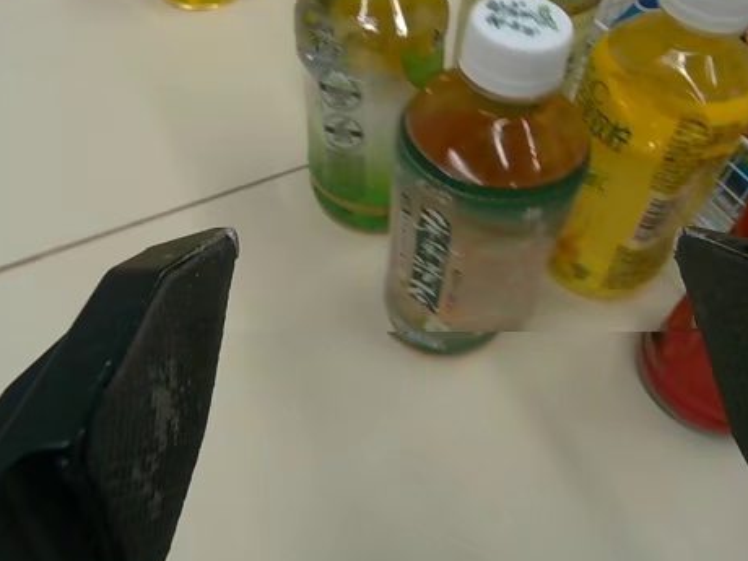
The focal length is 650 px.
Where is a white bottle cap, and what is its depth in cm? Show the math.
Location: (517, 43)
Edge pixels: (466, 33), (568, 59)
Apparent size = √((568 - 466)² + (59 - 33)²) = 105 px
Actual size ≈ 2.9 cm
Distance = focal length · actual size / apparent size = 650 · 2.9 / 105 = 18.0 cm
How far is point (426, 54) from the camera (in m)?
0.251
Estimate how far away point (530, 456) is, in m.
0.266
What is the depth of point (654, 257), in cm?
27.5
